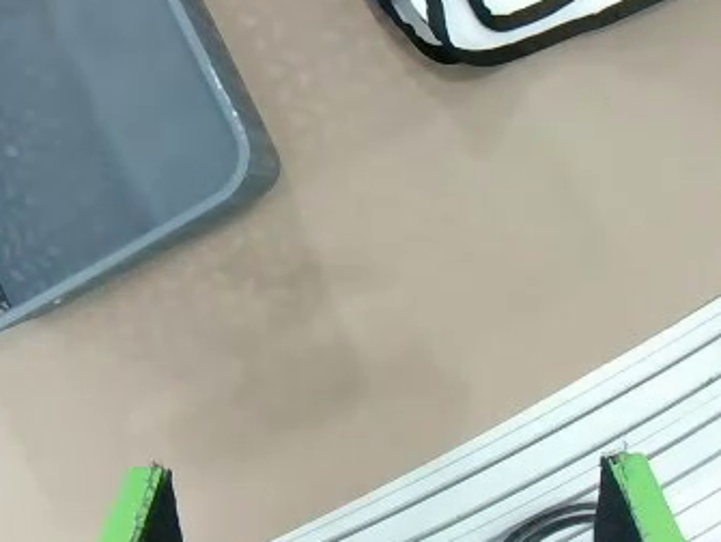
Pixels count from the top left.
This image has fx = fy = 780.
Query: Can you estimate how far the point at <569, 435> is from the basket at <7, 121> (inches)? Digits only.
Result: 18.6
Query: Report the depth value at the basket at <7, 121>. Give it in inches. Digits only.
Result: 18.2
Query: From this vantage point, how far off is the point at <300, 52> (inches)? Digits only.
Result: 17.6
Query: how far is the point at <354, 420> from the point at <558, 31> in real life
Give it in inches. Digits only.
Result: 10.1
Query: Is the point at <569, 435> or is the point at <41, 52> the farther one from the camera?
Result: point at <569, 435>
Query: The point at <459, 7> is how far from the camera (inches)? Digits only.
Result: 15.2
Query: If I'm looking through this camera, how far away is the point at <354, 420> (inches)? Digits only.
Result: 18.2
Query: Does the point at <513, 48> lie beyond 22 in of the camera? True or false?
Result: False.
